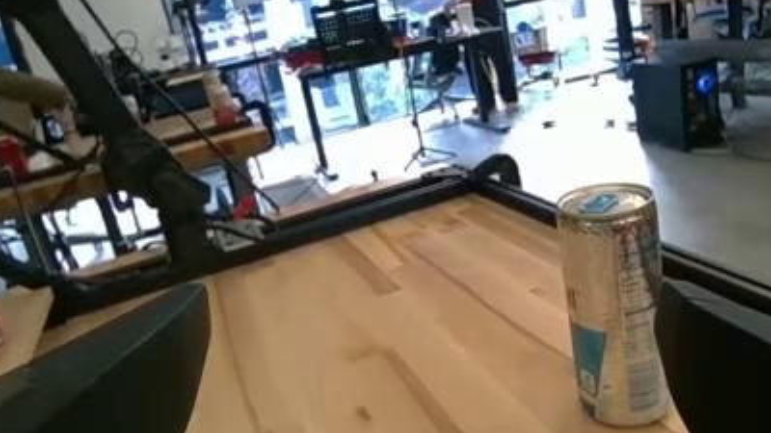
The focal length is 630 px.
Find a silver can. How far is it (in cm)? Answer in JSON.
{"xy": [608, 212], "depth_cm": 32.5}
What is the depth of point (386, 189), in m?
0.860
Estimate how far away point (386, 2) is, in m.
4.312
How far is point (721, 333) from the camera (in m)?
0.087
